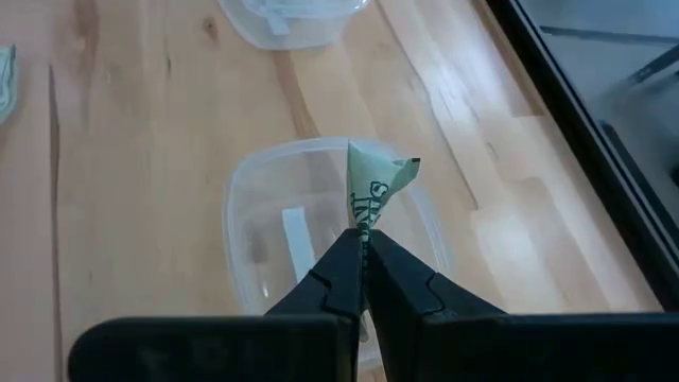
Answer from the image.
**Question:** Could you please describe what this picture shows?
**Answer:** A black gripper holds a small, pale green packet with dark lettering above a clear plastic container on a wooden surface, with part of another clear container at the top.

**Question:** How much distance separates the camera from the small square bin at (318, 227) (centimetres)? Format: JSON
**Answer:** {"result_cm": 18.5}

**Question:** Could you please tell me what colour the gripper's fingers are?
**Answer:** The gripper's fingers are black.

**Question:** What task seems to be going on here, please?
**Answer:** The gripper seems to be moving a small packet into or out of a plastic container.

